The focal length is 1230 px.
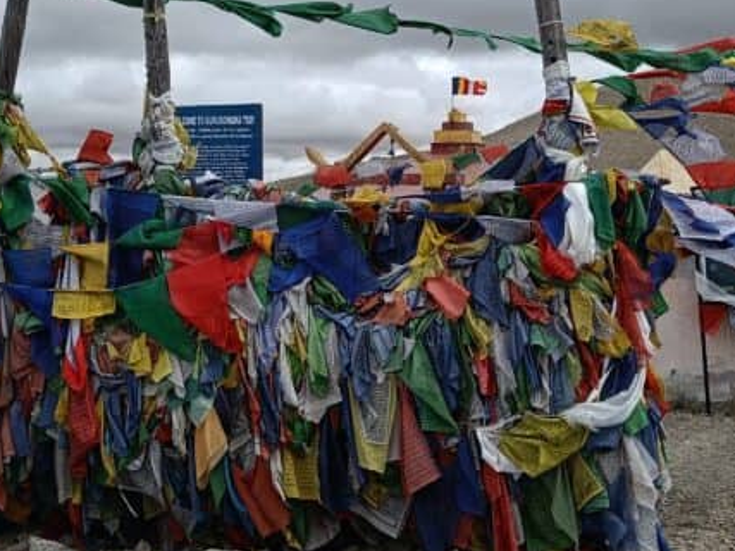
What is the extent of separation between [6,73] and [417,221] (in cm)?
260

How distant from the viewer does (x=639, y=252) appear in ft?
22.4

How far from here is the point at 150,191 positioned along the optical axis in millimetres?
7118

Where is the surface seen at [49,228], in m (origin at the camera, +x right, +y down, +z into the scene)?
(-1.85, -0.28, 7.16)

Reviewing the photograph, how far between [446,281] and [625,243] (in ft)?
3.28

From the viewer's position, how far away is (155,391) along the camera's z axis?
6768mm

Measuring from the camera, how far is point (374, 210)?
22.3 ft

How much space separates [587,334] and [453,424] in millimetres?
835

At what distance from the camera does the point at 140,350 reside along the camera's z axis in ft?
22.3

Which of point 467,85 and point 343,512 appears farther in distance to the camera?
point 467,85

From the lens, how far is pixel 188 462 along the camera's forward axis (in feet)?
22.5

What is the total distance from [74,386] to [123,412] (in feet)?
0.98

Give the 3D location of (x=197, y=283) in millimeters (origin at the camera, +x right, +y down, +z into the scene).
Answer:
(-926, 34, 6740)

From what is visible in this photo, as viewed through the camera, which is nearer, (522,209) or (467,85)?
(522,209)

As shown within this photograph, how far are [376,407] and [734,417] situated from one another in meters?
6.44

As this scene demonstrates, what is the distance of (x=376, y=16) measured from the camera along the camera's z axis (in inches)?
293

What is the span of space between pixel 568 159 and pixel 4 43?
3.42m

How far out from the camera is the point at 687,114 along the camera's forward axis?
23.4 ft

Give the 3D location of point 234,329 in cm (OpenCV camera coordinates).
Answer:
(-71, 28, 670)

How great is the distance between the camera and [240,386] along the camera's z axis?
6.73 metres
